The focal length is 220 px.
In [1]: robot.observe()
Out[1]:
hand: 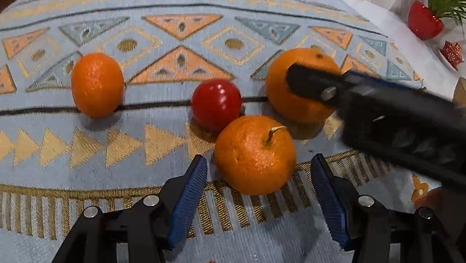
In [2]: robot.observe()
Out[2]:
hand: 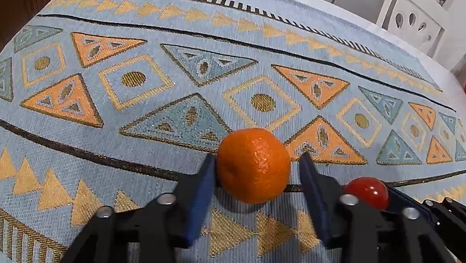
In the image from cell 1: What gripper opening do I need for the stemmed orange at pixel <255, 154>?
approx. 4.4 cm
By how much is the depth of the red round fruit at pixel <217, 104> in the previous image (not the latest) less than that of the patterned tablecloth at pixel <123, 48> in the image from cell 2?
3.0 cm
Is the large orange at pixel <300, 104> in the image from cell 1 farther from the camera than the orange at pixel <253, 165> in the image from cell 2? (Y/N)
Y
